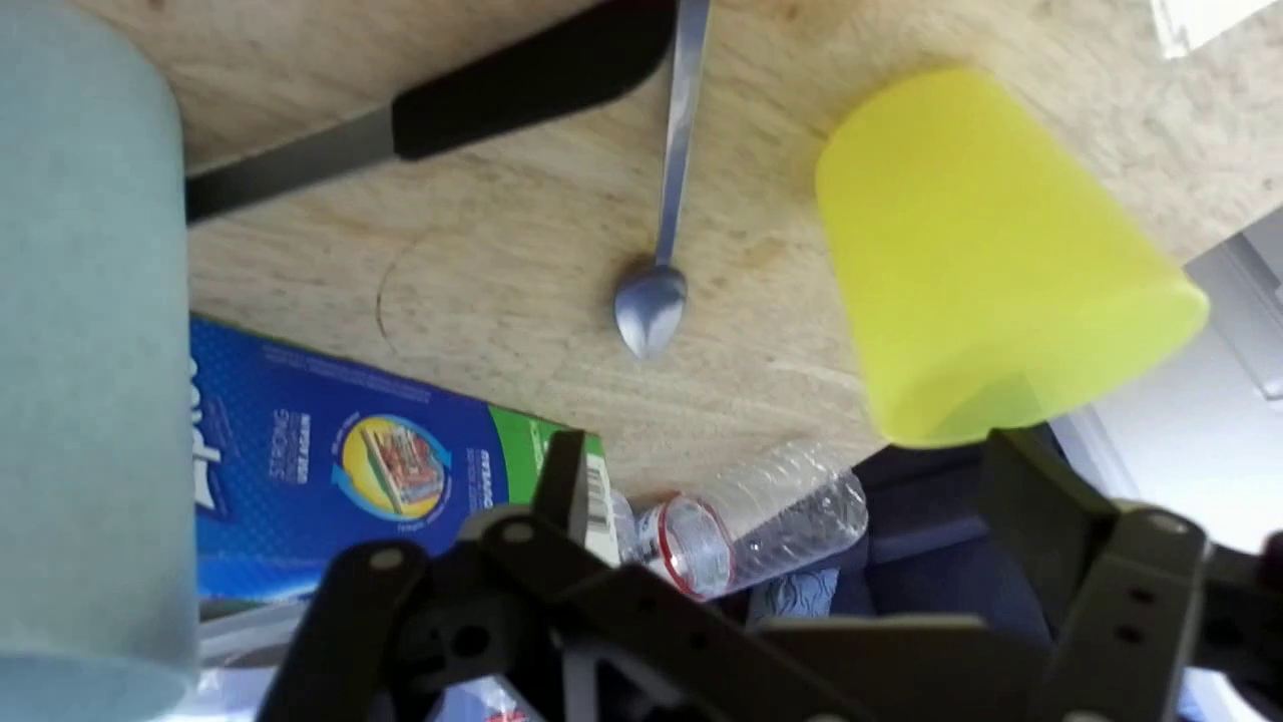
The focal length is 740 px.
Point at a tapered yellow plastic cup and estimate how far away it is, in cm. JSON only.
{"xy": [972, 260], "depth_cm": 15.7}
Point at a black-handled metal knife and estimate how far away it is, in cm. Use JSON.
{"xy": [441, 121], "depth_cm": 16.5}
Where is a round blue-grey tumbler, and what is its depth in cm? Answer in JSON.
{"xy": [95, 350], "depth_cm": 11.3}
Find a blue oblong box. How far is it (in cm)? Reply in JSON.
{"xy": [341, 471], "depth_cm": 24.0}
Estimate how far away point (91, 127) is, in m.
0.135
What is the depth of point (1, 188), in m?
0.114
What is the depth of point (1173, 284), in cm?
14.3
